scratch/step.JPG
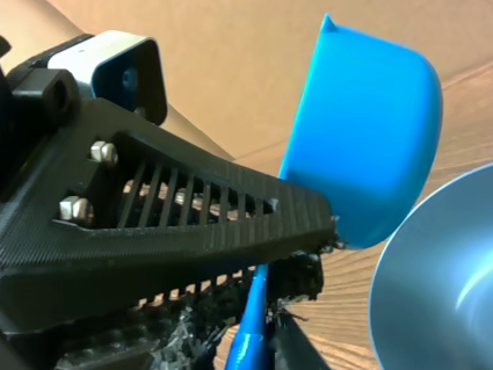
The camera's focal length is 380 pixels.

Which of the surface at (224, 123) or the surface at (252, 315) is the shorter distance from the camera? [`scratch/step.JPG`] The surface at (252, 315)
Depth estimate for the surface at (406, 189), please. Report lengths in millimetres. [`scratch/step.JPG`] Approximately 109 millimetres
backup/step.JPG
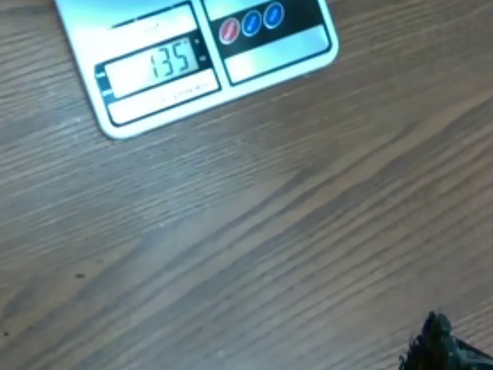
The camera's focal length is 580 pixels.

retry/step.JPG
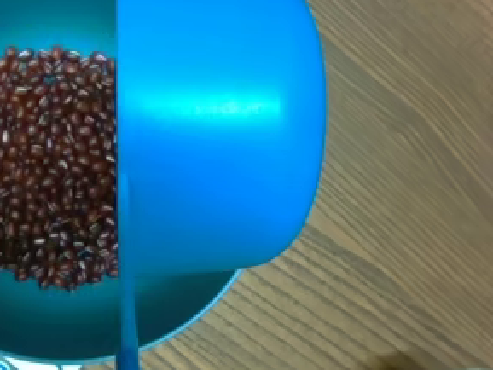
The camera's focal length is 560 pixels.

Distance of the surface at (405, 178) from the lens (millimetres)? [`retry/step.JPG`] Approximately 394 millimetres
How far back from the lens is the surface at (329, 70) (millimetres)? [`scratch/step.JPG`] Approximately 107 millimetres
